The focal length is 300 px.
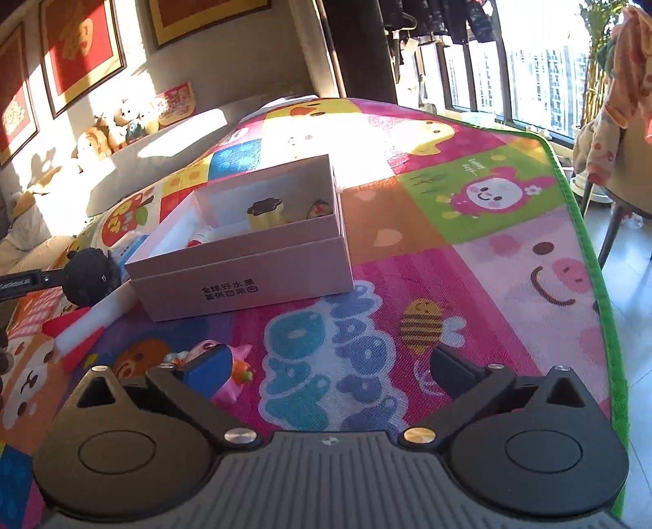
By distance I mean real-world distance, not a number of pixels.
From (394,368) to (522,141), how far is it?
42.6cm

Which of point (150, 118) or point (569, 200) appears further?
point (150, 118)

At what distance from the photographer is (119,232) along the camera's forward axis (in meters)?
0.478

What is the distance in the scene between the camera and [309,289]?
0.797ft

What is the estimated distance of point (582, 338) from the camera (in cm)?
14.7

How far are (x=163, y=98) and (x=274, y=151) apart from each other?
1421 millimetres

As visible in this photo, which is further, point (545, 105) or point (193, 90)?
point (545, 105)

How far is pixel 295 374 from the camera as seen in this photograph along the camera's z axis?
19.1 cm

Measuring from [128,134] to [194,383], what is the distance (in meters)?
1.917

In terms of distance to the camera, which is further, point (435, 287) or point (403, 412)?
point (435, 287)

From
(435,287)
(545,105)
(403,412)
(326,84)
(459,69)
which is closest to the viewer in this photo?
(403,412)

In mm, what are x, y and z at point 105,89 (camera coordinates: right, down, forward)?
(-1388, -1146, 1212)

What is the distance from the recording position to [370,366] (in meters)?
0.185

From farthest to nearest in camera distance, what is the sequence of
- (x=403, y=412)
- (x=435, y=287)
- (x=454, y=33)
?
(x=454, y=33)
(x=435, y=287)
(x=403, y=412)

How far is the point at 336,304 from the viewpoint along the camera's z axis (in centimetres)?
23.9

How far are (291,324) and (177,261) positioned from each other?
0.350 ft

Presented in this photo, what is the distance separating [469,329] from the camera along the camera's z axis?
18.9 cm

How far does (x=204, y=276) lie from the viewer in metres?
0.233

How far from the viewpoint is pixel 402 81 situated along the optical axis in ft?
4.391

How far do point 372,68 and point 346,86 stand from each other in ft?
0.577

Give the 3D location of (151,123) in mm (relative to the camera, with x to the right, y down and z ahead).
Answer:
(-1029, -871, 1365)

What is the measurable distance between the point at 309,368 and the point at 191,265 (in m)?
0.126

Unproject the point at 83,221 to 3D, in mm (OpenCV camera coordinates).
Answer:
(-1423, -310, 1300)
